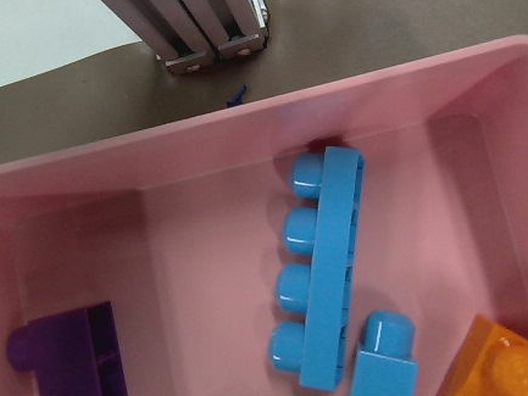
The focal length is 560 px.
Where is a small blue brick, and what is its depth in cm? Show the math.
Position in the image: (387, 371)
Edges: (356, 367), (416, 377)
Span in pixels = sqrt((416 - 356)**2 + (377 - 367)**2) = 61 px
Physical span ~ 3.1 cm
Depth = focal length * physical span / span in pixels = 560 * 3.1 / 61 = 28.5 cm
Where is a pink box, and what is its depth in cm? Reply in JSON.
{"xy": [156, 222], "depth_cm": 35.4}
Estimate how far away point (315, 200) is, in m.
0.345
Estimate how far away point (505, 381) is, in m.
0.263
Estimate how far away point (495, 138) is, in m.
0.324
